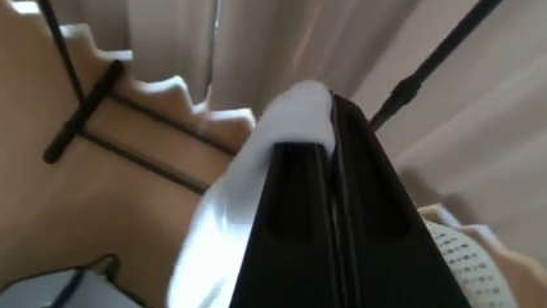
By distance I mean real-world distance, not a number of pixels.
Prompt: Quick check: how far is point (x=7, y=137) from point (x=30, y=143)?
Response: 7 centimeters

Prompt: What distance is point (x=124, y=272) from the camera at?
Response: 127 centimeters

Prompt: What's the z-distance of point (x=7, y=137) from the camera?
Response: 134 centimeters

